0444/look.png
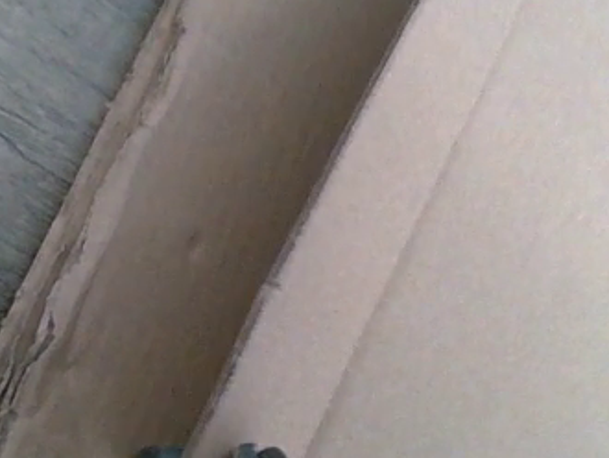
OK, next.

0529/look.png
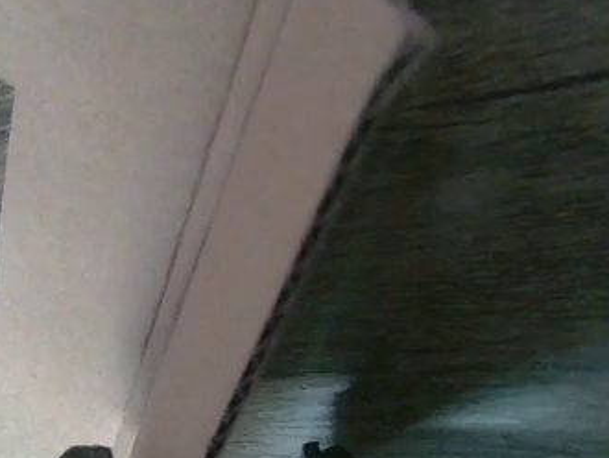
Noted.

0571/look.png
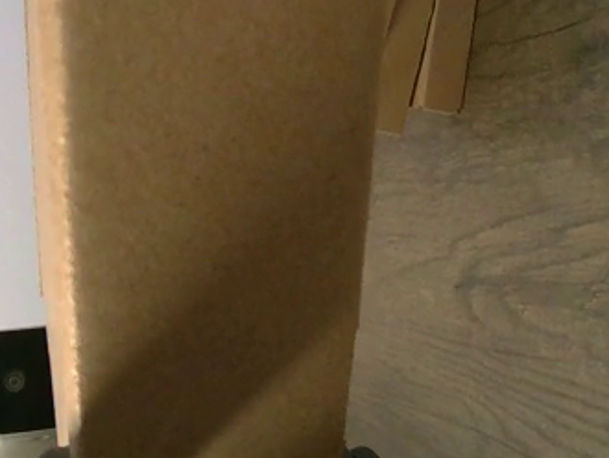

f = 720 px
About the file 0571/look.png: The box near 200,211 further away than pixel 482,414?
no
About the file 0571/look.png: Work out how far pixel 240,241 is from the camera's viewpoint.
Close to 7.4 centimeters.
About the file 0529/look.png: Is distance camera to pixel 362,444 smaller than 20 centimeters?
yes
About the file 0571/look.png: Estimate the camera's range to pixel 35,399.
About 26.2 centimeters from the camera.
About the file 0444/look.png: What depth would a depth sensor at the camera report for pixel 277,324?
Around 11.1 centimeters.
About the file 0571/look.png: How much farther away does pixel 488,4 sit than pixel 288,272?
About 43.1 centimeters further away.
